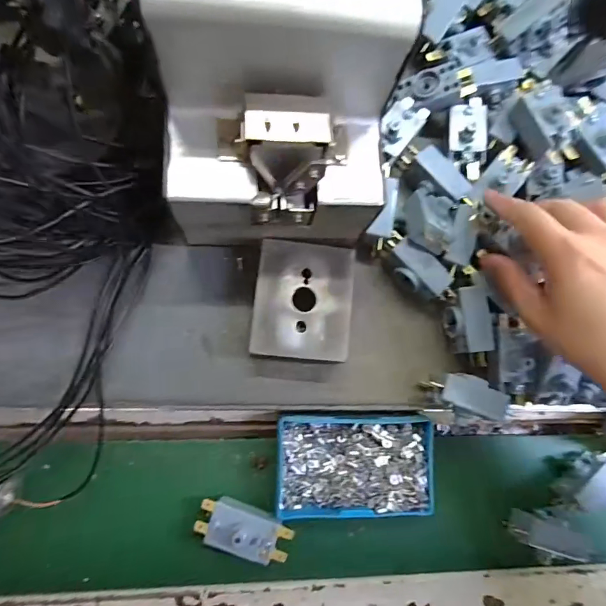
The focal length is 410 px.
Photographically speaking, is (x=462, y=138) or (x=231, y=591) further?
(x=462, y=138)

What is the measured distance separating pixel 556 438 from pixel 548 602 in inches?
4.94

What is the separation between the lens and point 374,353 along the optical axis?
0.309 metres

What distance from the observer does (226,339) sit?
294mm

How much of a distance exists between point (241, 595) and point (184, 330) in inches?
7.63

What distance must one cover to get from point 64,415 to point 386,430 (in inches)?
8.75

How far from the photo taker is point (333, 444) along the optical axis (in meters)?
0.312

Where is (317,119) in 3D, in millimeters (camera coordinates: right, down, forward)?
(8, -97, 214)

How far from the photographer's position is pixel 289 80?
0.746ft

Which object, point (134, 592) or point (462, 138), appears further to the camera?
point (462, 138)

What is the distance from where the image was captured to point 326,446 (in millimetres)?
312

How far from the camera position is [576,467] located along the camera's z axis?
0.324m

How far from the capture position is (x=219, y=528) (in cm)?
27.8

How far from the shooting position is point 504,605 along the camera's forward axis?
0.313 m

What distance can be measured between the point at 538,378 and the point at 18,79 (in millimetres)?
409

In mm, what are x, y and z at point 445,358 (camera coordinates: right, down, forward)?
(109, 42, 309)

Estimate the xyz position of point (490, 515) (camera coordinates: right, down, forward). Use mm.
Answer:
(151, 170, 325)

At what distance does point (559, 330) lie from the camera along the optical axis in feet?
0.766

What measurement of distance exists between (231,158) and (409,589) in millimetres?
331

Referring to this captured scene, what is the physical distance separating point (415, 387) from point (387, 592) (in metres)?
0.155
